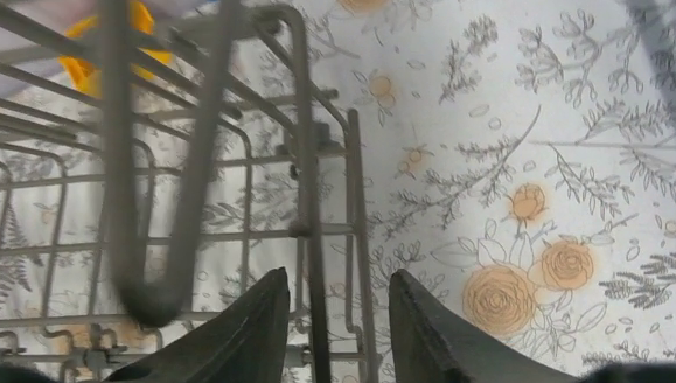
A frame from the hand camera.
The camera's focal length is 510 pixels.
From the look of it, the spot at pixel (277, 98) is 29.9 cm from the camera.
The range from the camera to the spot at pixel (624, 230) is 26.7 cm.
distance from the spot at pixel (279, 84) to the spot at pixel (171, 12) is roughly 8.5 cm
The camera is separated from the spot at pixel (171, 12) by 32.3 cm.
Measured from the camera, the spot at pixel (601, 355) is 26.3 cm away.
